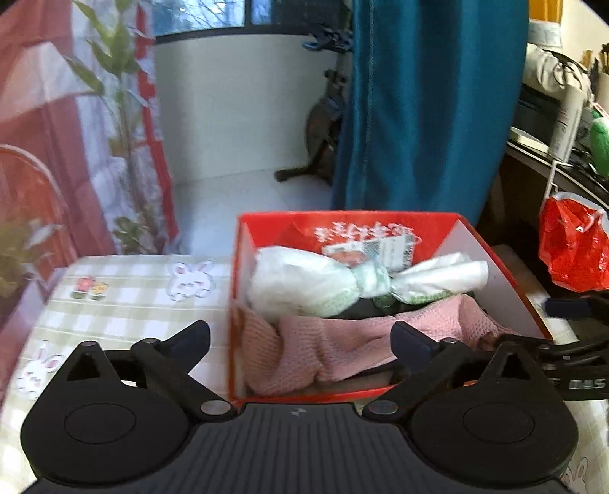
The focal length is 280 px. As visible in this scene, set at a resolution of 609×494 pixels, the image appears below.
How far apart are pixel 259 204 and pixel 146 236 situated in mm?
930

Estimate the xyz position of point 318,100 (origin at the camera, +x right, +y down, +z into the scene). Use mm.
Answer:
(114, -950, 1547)

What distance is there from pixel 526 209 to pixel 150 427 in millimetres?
917

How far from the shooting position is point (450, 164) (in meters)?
0.389

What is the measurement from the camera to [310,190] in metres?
1.757

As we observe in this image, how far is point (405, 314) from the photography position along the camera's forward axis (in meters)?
0.240

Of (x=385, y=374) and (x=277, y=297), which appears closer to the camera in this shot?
(x=385, y=374)

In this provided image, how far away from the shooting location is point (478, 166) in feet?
1.246

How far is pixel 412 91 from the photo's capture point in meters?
0.329

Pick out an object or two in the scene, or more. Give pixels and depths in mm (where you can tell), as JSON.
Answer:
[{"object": "blue curtain", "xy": [418, 106], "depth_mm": 343}, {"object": "red cardboard box", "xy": [506, 274], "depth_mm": 267}, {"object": "tablecloth", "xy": [126, 304], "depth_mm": 365}, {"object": "red plastic bag", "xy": [574, 247]}, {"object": "pink knitted cloth", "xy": [324, 349], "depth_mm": 208}]

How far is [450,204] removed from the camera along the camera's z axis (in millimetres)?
443

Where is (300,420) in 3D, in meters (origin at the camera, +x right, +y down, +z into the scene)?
(0.000, 0.036, 0.056)

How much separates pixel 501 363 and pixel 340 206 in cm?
41.9

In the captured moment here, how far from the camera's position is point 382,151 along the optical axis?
396 mm

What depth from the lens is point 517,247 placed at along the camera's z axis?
0.554 meters

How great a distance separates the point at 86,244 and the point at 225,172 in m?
1.503

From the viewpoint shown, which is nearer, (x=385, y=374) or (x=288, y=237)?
(x=385, y=374)

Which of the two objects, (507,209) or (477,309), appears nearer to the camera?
(477,309)
